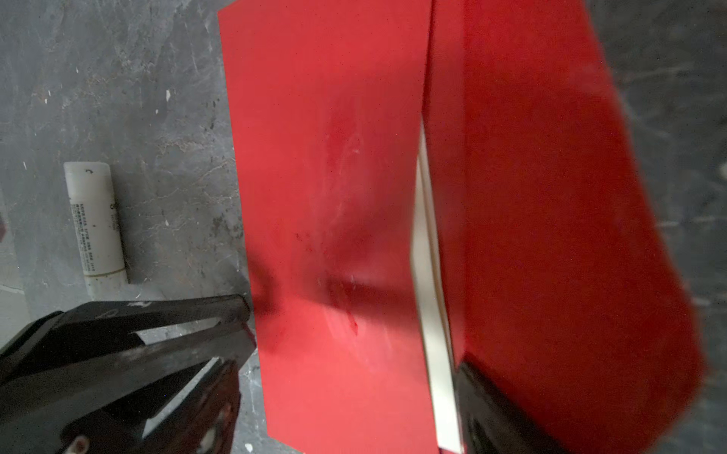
tool-frame move to the white glue-stick tube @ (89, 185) - left by 19.3 cm / up by 2.8 cm / forward by 12.6 cm
